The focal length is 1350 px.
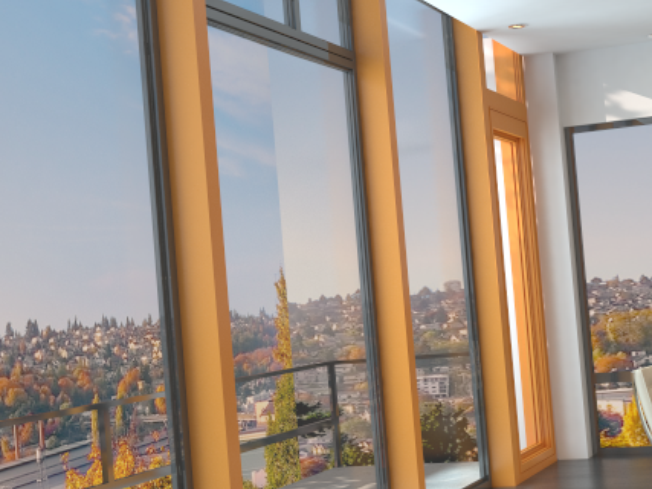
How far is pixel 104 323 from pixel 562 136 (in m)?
6.21

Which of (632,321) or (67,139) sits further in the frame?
(632,321)

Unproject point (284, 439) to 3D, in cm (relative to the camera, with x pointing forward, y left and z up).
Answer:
(633, 19, -91)

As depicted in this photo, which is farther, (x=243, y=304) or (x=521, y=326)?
(x=521, y=326)

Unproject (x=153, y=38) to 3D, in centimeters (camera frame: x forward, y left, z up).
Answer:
(547, 69, 82)

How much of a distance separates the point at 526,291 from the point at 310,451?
409 cm

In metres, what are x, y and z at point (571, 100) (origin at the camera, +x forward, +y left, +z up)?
(10.52, -1.92, 1.13)

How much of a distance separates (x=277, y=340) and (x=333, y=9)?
80.4 inches

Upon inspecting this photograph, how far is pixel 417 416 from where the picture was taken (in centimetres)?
748

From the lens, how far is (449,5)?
8.47 metres

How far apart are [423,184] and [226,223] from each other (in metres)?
2.80

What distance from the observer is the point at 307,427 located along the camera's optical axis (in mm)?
6585

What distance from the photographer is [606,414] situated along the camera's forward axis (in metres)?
10.5

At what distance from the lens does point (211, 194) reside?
546 centimetres

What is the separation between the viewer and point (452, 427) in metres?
8.66

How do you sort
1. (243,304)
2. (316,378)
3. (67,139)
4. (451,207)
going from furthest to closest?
(451,207)
(316,378)
(243,304)
(67,139)

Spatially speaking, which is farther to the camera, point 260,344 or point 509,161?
point 509,161

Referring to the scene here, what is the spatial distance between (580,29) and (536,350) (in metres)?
2.45

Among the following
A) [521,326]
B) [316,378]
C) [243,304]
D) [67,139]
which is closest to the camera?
[67,139]

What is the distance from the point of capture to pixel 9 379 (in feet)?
14.6

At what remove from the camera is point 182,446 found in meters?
5.40

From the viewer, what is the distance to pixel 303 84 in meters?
6.92

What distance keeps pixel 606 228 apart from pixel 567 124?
870 millimetres
